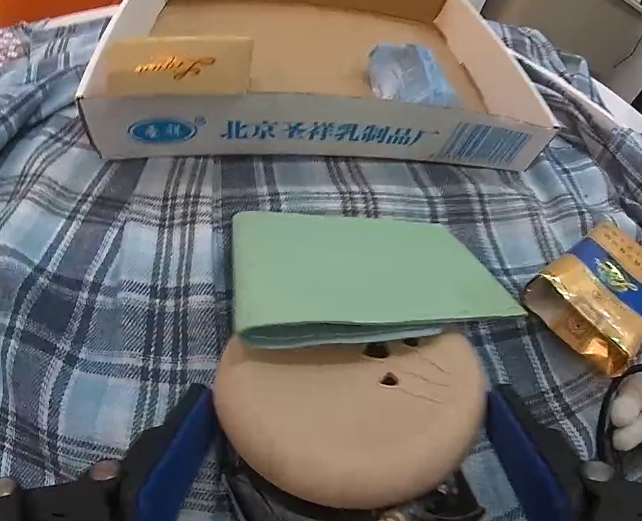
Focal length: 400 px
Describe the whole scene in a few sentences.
A blue plaid fabric is spread across the surface, with an open cardboard box bearing blue Chinese lettering at the back and a gold and blue wrapper at the right. In front of the box is a folded green item, partly covering a round beige object with small dark holes and whisker-like lines. Dark gripper arms with blue pads reach in on both sides of the beige object.
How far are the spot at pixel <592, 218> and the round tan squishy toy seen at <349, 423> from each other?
20.7 centimeters
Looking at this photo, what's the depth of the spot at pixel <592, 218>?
20.7 centimeters
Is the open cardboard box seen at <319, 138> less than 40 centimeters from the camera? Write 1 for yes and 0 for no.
1
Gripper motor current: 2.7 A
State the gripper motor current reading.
The gripper motor current is 2.7 A.
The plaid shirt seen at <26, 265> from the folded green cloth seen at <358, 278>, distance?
13.4 centimeters
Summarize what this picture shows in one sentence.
A gripper with blue pads is positioned around a round beige object beneath a folded green item, on plaid fabric with an open box and gold packaging nearby.
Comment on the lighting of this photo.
The scene is evenly and fairly brightly lit, without harsh shadows.
